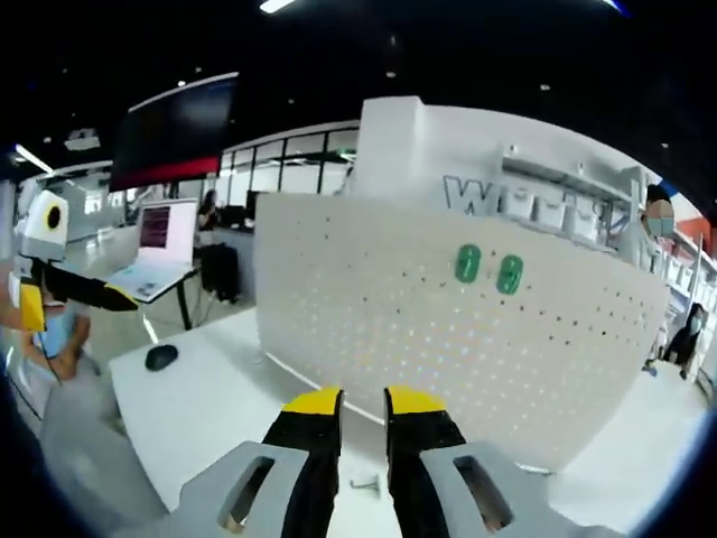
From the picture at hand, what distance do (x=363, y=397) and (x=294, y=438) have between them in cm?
35.9

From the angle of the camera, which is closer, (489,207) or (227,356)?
(227,356)

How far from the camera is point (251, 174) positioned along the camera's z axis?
4648 mm

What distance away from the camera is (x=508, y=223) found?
0.728 feet

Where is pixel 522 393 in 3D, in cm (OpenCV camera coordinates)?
(21.7, 15.8, 24.0)

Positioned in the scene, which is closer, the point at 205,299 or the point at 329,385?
the point at 329,385

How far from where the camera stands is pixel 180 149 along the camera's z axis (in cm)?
47.3

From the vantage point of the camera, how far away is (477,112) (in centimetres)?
204.4

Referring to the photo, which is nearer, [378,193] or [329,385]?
[329,385]

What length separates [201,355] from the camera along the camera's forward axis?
0.452 m

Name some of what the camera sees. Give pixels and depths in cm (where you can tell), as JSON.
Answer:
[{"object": "black mouse", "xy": [161, 356]}, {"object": "open laptop", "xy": [168, 240], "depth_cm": 64.0}, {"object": "dark screen", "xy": [179, 129]}, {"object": "white pegboard mounting plate", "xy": [448, 336], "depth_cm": 28.4}]

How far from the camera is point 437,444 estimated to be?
0.060 meters

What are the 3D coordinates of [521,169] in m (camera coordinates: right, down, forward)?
(1.552, -1.055, 1.765)

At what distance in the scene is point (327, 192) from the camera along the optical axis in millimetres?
3844

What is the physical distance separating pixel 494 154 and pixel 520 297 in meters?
2.674

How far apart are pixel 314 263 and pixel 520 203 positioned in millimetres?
1959

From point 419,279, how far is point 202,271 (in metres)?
3.050

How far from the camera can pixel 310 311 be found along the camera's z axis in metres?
0.401
